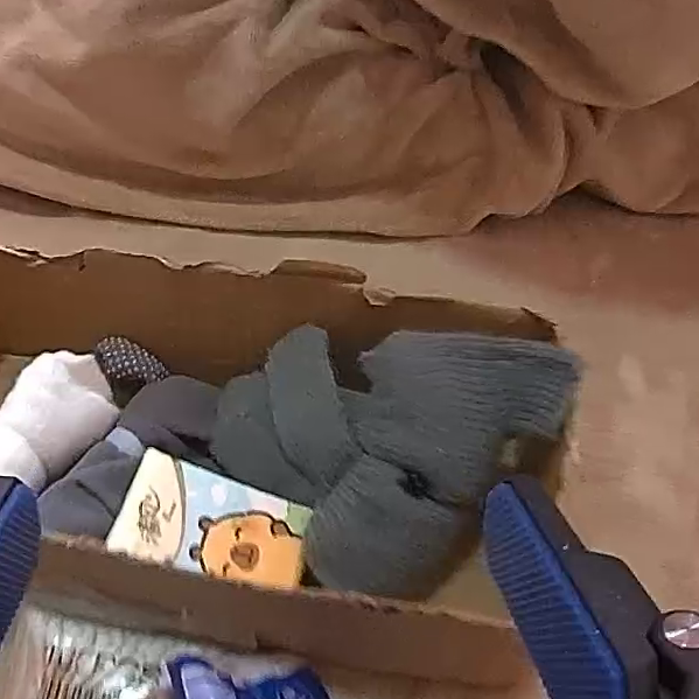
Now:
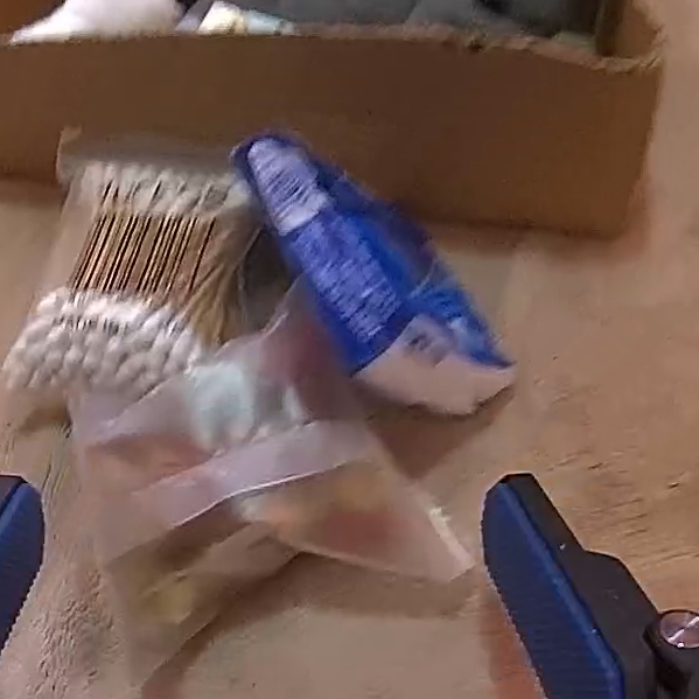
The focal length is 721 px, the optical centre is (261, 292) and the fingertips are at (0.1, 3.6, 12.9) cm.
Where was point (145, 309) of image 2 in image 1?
out of view
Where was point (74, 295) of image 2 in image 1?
out of view
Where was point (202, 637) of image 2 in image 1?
out of view
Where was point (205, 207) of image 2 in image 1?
[138, 685]
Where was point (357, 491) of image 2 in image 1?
out of view
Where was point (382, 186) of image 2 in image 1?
[297, 650]
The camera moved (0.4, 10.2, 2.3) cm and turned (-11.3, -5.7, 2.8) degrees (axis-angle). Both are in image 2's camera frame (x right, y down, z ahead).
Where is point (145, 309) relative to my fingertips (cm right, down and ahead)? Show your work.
Same point in image 1: out of view, so can't triangulate
Estimated depth ~ 17.2 cm
Right of the camera = (x - centre x) * depth / focal length = (145 - 261) * 17.2 / 721 = -2.8 cm
Down from the camera = (y - centre y) * depth / focal length = (309 - 292) * 17.2 / 721 = 0.4 cm
From the fingertips = (right, down, depth) - fingertips = (-2.8, 0.4, 17.2) - (0.1, 3.6, 12.9) = (-2.9, -3.2, 4.3) cm
Would the fingertips close on that exact spot? no
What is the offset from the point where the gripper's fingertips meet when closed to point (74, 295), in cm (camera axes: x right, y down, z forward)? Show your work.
Same point in image 1: out of view, so can't triangulate
Estimated depth ~ 17.8 cm
Right of the camera = (x - centre x) * depth / focal length = (74 - 261) * 17.8 / 721 = -4.6 cm
Down from the camera = (y - centre y) * depth / focal length = (295 - 292) * 17.8 / 721 = 0.1 cm
From the fingertips = (right, down, depth) - fingertips = (-4.6, 0.1, 17.8) - (0.1, 3.6, 12.9) = (-4.7, -3.5, 4.9) cm
Would the fingertips close on that exact spot? no
